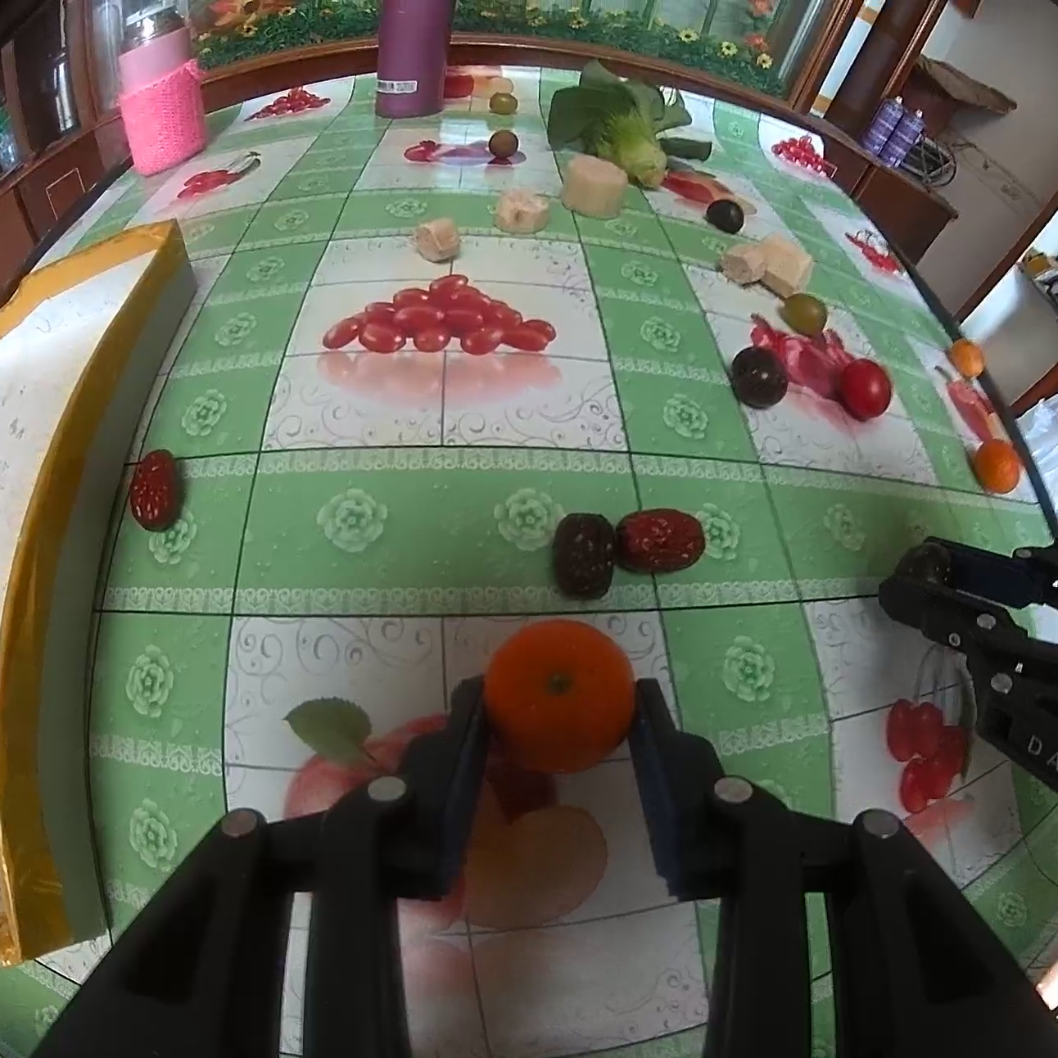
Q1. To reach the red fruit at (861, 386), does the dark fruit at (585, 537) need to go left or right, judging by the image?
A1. right

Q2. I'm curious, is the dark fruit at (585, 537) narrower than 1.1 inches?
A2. yep

